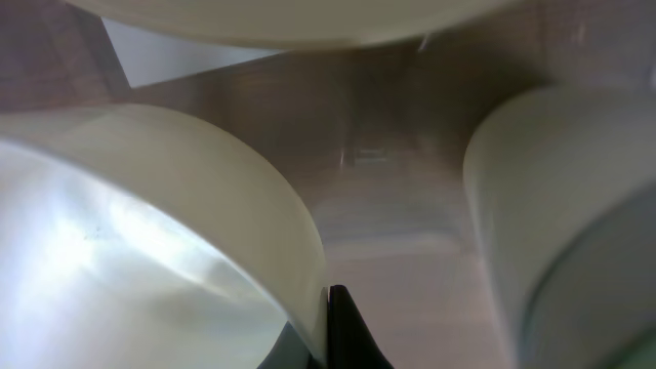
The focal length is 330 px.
Input: How far off is the spot at (141, 34) from whoever took this picture? Measure in cm.
Output: approximately 13.7 centimetres
Input: Estimate the camera's range to the spot at (465, 250). Measure in cm.
Output: approximately 16.6 centimetres
Input: Is it more than 5 centimetres from the camera to the spot at (528, 27)? (Y/N)
Output: Y
